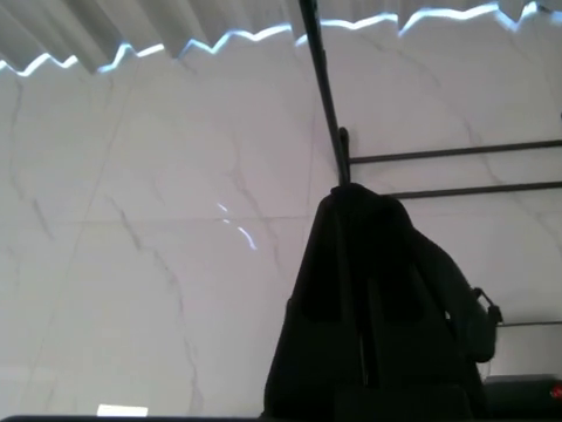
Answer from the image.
From this vantage point, how far off is point column 553, row 41, in cm?
126 cm.
Compare point column 534, row 158 with point column 112, row 239: which one is closer to the camera?
Point column 534, row 158.
I want to know how far point column 12, row 352 is from the camera. Measure in cm.
122 cm.
Tell me how far into the scene point column 237, row 170 sits, measured from the camera. Measure in cm.
133 cm.
